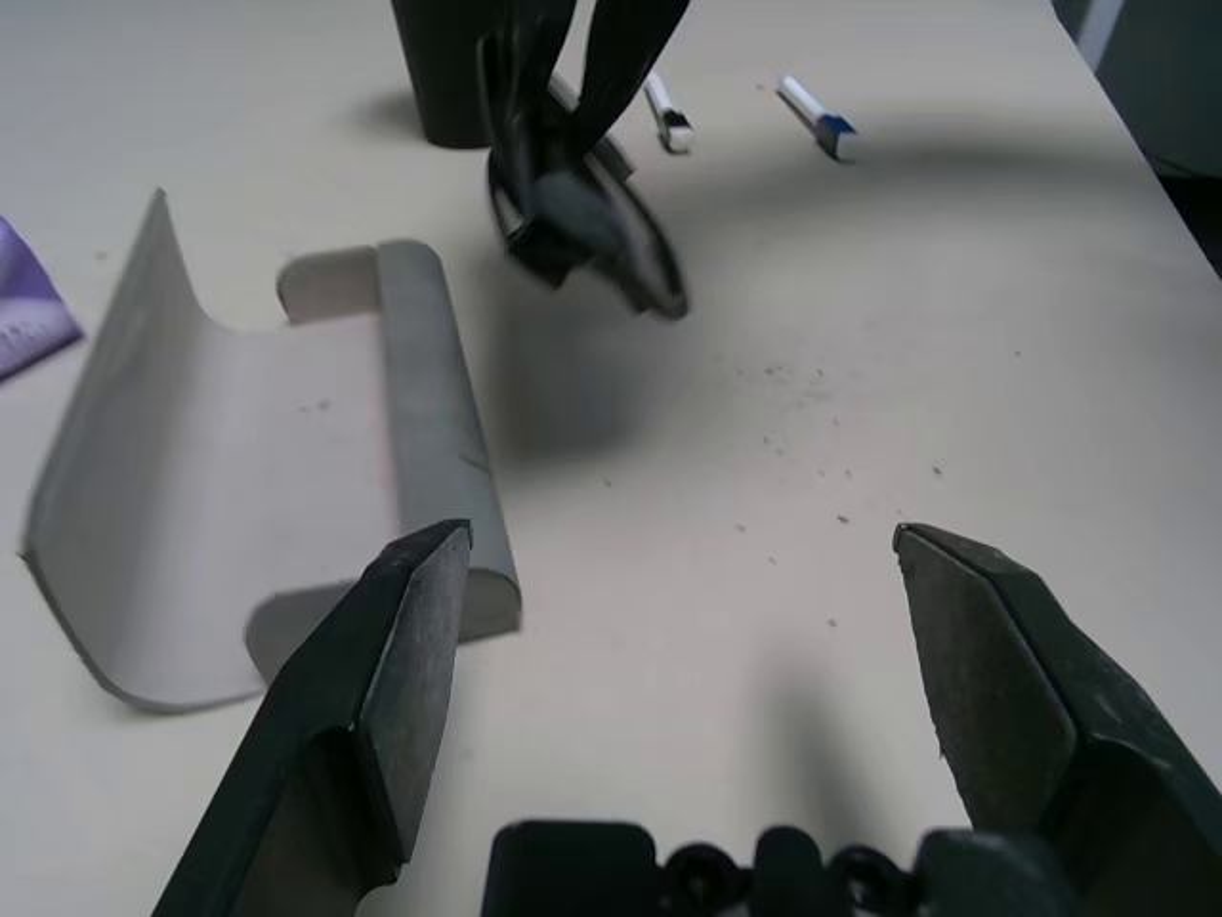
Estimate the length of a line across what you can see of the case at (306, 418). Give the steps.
Real span ≈ 10.0 cm
Opposite edges: (34, 486), (468, 378)
Span in pixels = sqrt((468 - 34)^2 + (486 - 378)^2) = 447 px
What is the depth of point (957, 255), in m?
0.291
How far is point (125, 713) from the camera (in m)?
0.161
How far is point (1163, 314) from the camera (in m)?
0.255
